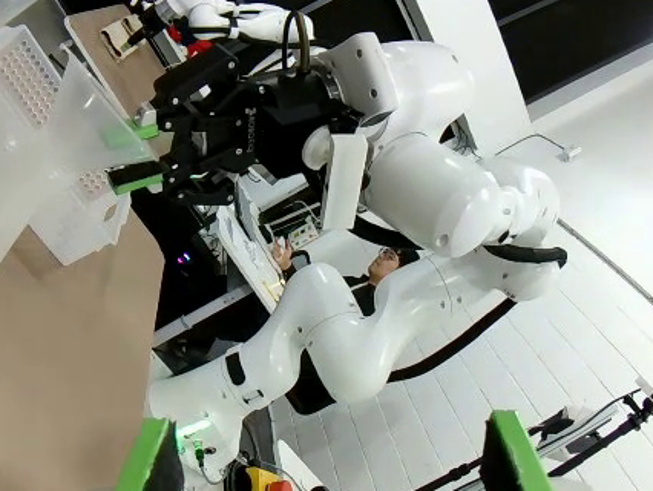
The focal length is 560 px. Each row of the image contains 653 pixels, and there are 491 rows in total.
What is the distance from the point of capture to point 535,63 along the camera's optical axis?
441.4 cm

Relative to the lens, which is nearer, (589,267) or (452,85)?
(452,85)

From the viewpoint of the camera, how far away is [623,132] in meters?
3.723

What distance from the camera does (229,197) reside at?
0.462 m

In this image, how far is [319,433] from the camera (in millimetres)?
3124

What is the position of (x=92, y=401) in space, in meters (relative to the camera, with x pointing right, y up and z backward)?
(-0.242, -0.158, -0.523)

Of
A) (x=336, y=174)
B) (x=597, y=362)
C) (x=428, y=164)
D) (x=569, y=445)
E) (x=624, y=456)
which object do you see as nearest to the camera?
(x=336, y=174)

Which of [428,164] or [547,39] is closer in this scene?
[428,164]

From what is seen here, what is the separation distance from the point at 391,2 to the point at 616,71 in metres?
2.128

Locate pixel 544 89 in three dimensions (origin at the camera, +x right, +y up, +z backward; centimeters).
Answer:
(192.6, 139.7, -455.3)

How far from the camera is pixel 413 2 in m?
4.055

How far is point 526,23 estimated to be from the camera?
4.205 meters

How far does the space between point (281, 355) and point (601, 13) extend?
473.6cm

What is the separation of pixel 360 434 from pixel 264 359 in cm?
225.5

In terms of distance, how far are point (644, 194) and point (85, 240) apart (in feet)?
11.152

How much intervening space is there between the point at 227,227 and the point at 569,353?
1.790 meters

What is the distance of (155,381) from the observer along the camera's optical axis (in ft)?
3.111

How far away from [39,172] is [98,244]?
263 mm

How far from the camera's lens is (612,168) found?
11.518ft

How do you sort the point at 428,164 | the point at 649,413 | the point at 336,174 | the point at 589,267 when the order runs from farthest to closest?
1. the point at 589,267
2. the point at 649,413
3. the point at 428,164
4. the point at 336,174

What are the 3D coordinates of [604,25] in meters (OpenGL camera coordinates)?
(2.465, 1.993, -4.278)

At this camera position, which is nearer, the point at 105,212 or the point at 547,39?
the point at 105,212

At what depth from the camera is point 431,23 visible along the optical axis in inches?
162.12
